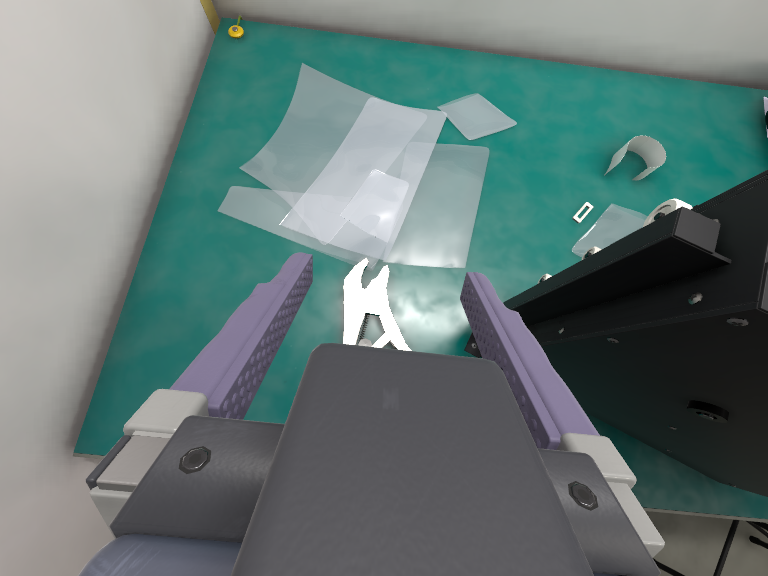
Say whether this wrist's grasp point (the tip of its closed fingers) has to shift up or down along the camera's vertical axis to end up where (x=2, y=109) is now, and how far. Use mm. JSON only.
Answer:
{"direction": "up", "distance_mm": 126}

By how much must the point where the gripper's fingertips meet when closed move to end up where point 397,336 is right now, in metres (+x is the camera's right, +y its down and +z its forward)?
(0.012, 0.059, 0.175)

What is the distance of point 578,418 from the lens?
0.274ft

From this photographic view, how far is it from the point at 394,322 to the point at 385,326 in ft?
0.036

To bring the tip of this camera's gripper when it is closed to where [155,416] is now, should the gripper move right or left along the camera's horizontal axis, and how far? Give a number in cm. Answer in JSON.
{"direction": "left", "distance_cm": 5.2}

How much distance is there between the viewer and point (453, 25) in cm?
46.3

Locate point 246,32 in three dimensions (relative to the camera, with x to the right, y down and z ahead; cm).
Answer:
(-20.5, -38.2, 46.7)

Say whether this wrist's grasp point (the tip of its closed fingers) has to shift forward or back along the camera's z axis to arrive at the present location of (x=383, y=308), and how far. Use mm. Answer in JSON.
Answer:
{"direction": "forward", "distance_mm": 182}

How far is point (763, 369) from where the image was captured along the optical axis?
130 millimetres

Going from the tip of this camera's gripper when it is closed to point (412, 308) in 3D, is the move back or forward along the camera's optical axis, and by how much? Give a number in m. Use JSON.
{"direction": "forward", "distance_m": 0.197}

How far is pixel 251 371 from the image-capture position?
0.308 feet

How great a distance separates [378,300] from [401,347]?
0.058 meters

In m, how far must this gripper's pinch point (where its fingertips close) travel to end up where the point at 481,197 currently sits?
0.297

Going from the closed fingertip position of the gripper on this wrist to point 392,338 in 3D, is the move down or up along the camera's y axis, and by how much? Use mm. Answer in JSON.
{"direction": "down", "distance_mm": 61}

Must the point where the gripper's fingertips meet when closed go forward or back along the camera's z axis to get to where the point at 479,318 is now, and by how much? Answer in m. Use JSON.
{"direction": "back", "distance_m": 0.033}

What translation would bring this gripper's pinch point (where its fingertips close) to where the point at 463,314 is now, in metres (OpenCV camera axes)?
(0.091, 0.037, 0.199)

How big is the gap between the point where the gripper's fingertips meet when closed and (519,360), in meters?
0.083

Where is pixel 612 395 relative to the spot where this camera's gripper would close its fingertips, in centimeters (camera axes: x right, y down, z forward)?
(18.1, 9.2, 8.2)

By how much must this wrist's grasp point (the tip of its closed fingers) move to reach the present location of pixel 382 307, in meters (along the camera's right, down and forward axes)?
(-0.004, 0.028, 0.182)
